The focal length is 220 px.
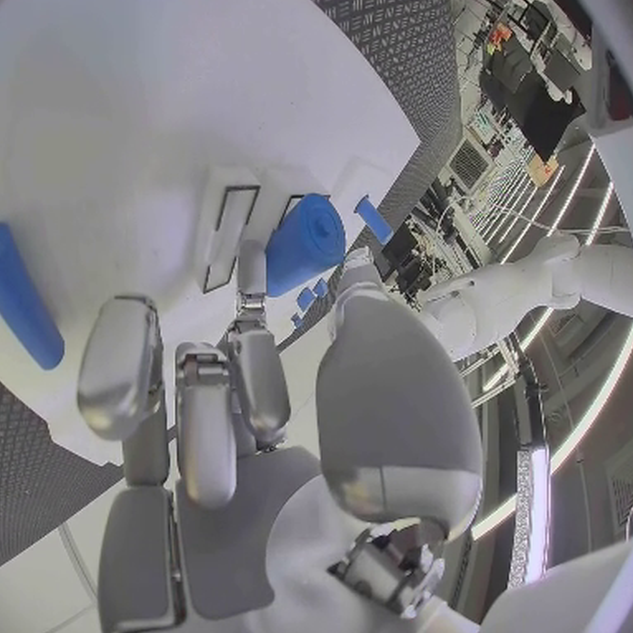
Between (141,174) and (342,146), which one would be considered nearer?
(141,174)

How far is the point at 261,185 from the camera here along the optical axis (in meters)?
0.091

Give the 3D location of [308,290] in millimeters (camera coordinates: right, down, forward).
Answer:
(-11, -28, 289)

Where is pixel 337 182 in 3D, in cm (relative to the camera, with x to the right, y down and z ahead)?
(1.8, -8.3, 16.1)

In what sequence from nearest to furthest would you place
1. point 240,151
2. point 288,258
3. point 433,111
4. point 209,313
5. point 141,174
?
point 141,174 → point 240,151 → point 288,258 → point 209,313 → point 433,111

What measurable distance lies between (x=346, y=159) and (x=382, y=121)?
4.4 cm

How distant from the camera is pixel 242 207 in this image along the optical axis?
0.088 meters

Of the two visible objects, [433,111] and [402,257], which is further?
[402,257]

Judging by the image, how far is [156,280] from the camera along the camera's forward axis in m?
0.089

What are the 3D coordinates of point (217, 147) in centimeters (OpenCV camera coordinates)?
(-3.7, -5.3, 7.1)

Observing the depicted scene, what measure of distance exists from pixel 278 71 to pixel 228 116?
0.025 meters

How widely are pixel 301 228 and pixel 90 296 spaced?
99mm

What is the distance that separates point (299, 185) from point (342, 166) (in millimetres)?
60

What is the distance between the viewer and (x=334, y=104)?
0.329ft

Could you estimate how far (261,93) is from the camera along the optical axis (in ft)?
0.223

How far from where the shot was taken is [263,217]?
0.103m

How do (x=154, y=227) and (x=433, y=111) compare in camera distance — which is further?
(x=433, y=111)

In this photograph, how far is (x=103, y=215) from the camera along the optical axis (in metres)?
0.050

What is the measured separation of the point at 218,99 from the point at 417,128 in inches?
9.54

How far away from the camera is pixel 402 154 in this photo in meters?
0.226

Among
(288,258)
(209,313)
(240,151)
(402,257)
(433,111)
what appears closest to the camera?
(240,151)

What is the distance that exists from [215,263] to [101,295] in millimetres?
56

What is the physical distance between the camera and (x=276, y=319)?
304 mm
